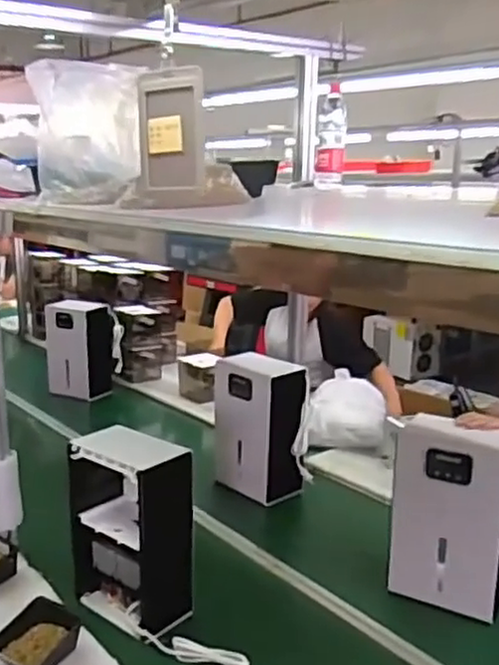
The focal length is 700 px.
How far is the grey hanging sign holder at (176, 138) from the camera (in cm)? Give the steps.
Endpoints: (173, 67), (175, 193)
True size ≈ 11.6 cm
Size in the image = √((175 − 173)² + (193 − 67)²) = 126 px
Depth = focal length × true size / size in the image = 700 × 11.6 / 126 = 64.4 cm
